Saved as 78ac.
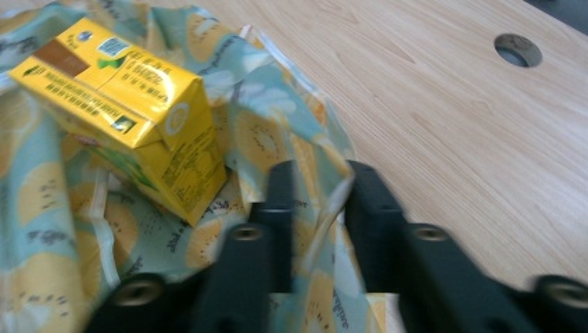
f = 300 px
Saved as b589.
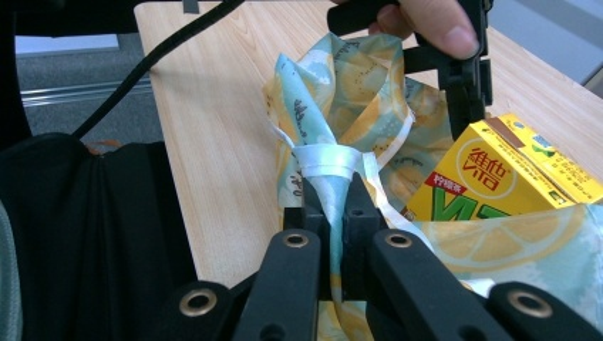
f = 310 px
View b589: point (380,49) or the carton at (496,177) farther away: point (380,49)
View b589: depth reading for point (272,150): 11.3 inches
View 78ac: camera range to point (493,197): 8.9 inches
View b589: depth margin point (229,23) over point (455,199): 9.7 inches
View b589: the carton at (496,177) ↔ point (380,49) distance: 4.0 inches
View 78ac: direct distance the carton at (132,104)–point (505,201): 10.0 inches
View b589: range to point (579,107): 16.8 inches
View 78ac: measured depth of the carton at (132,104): 4.4 inches
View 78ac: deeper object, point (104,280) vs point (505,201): point (505,201)
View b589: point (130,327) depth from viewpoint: 9.8 inches
